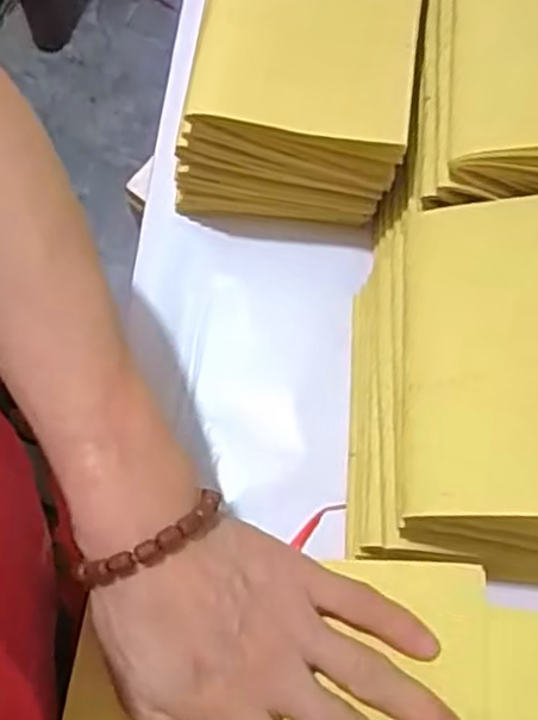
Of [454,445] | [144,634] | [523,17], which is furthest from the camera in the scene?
[523,17]

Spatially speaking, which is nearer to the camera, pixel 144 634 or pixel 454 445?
pixel 144 634

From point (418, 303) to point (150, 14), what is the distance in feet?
5.01

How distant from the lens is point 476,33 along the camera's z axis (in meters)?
0.51

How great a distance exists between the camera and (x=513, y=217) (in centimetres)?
38.9

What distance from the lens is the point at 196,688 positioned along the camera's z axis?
0.921ft

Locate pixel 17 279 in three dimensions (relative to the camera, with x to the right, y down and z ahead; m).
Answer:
(-0.094, -0.030, 0.290)

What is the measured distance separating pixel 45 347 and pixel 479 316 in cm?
20.3

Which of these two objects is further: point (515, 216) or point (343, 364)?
point (343, 364)

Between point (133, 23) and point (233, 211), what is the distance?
136.2 centimetres

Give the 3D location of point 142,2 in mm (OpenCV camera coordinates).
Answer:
(-274, -767, 1703)

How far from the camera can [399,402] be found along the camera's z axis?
0.38 meters

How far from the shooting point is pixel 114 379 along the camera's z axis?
0.29 metres

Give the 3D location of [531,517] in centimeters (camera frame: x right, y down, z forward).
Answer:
(10.9, 6.6, 32.9)

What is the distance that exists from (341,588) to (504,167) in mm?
213

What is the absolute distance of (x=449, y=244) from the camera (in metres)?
0.39

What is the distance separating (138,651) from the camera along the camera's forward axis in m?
0.28

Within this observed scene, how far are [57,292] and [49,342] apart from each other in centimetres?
1.9

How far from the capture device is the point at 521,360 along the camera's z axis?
36.4cm

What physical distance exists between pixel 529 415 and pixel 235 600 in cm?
15.5

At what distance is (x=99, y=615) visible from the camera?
0.29m

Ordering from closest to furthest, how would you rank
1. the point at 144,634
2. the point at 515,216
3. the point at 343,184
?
the point at 144,634, the point at 515,216, the point at 343,184

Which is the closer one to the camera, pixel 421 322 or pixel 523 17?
pixel 421 322
